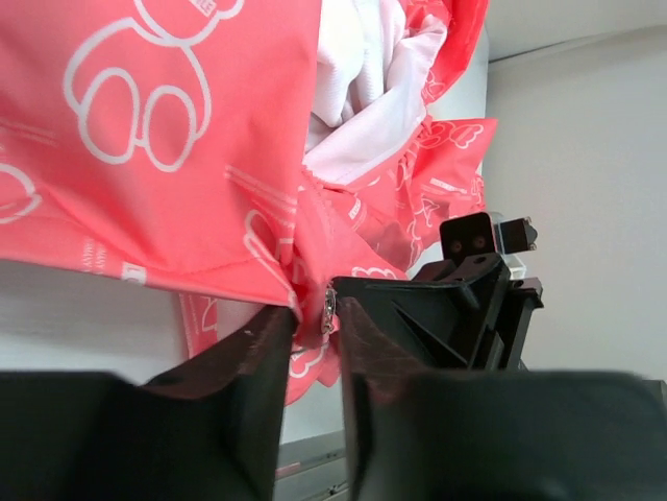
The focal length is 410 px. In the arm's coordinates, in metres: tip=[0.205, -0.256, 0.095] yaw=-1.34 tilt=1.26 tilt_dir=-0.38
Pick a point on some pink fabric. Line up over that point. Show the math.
Pink fabric: pixel (153, 115)
Going straight down, the gripper lands at: (170, 294)
Error right in the picture ≈ -0.050 m
Error up in the picture ≈ 0.058 m
Picture right, in the arm's axes = (cos(yaw), sin(yaw)) = (cos(-1.34), sin(-1.34)) = (0.229, -0.973)
Picture up, in the arm's axes = (-sin(yaw), cos(yaw)) = (0.973, 0.229)
Move = error right × picture right + error up × picture up = -0.050 × (0.229, -0.973) + 0.058 × (0.973, 0.229) = (0.045, 0.062) m
Target = tip + move = (0.205, -0.256) + (0.045, 0.062) = (0.250, -0.194) m
Distance to move = √(0.045² + 0.062²) = 0.077 m
Already lined up (within 0.02 m)? 0.077 ≥ 0.02, so no
